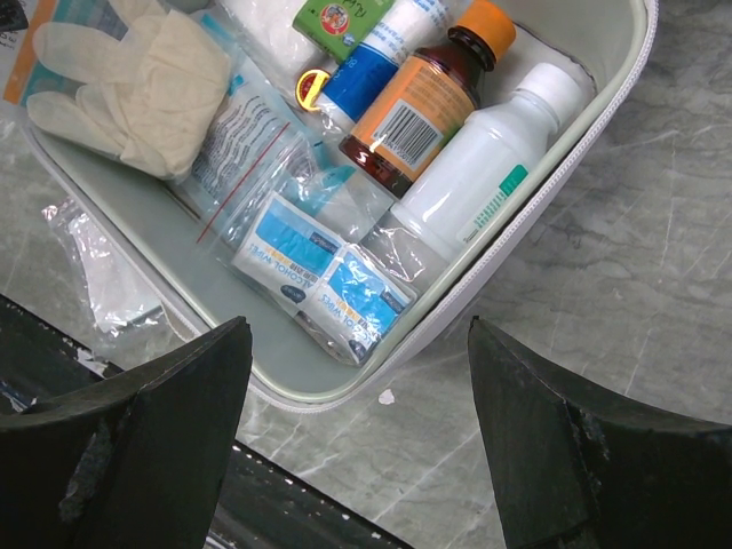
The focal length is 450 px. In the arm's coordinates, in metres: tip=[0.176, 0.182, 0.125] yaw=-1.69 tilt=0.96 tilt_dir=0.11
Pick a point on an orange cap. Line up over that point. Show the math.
Orange cap: pixel (486, 22)
Spot straight below the gripper: (391, 321)
Gap right in the image ≈ 0.037 m
Gap up in the image ≈ 0.140 m
Image right, in the arm's axes = (cos(yaw), sin(yaw)) = (cos(-1.69), sin(-1.69)) = (-0.119, -0.993)
Image up, in the arm's axes = (-sin(yaw), cos(yaw)) = (0.993, -0.119)
Move = gap right × image right + gap up × image up = 0.037 × (-0.119, -0.993) + 0.140 × (0.993, -0.119) = (0.135, -0.053) m
Target = tip + move = (0.176, 0.182) + (0.135, -0.053) = (0.311, 0.129) m
Length of the move = √(0.135² + (-0.053)²) = 0.145 m
Lined up before moving (within 0.02 m)? 0.145 ≥ 0.02, so no
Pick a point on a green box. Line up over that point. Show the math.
Green box: pixel (336, 23)
Spot straight below the gripper: (391, 321)
Gap right in the image ≈ -0.042 m
Gap up in the image ≈ 0.156 m
Image right, in the arm's axes = (cos(yaw), sin(yaw)) = (cos(-1.69), sin(-1.69)) = (-0.119, -0.993)
Image up, in the arm's axes = (-sin(yaw), cos(yaw)) = (0.993, -0.119)
Move = gap right × image right + gap up × image up = -0.042 × (-0.119, -0.993) + 0.156 × (0.993, -0.119) = (0.160, 0.023) m
Target = tip + move = (0.176, 0.182) + (0.160, 0.023) = (0.336, 0.205) m
Length of the move = √(0.160² + 0.023²) = 0.162 m
Lined up before moving (within 0.02 m)? 0.162 ≥ 0.02, so no
